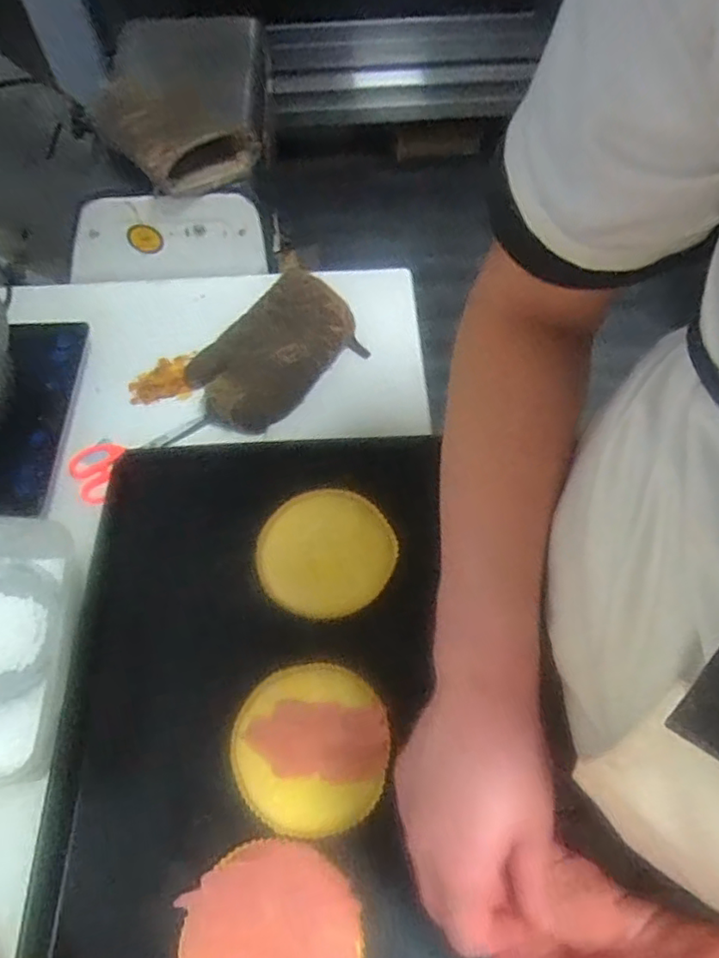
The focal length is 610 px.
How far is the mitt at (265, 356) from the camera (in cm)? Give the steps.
Edge pixels: (332, 289), (208, 424)
True size ~ 24.2 cm
Apparent size = sqrt((332 - 208)**2 + (424 - 289)**2) = 183 px
Distance = focal length * true size / apparent size = 610 * 24.2 / 183 = 80.7 cm
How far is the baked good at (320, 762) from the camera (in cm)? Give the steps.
Edge pixels: (310, 663), (310, 840)
True size ~ 16.6 cm
Apparent size = 840 - 663 = 177 px
Distance = focal length * true size / apparent size = 610 * 16.6 / 177 = 57.2 cm
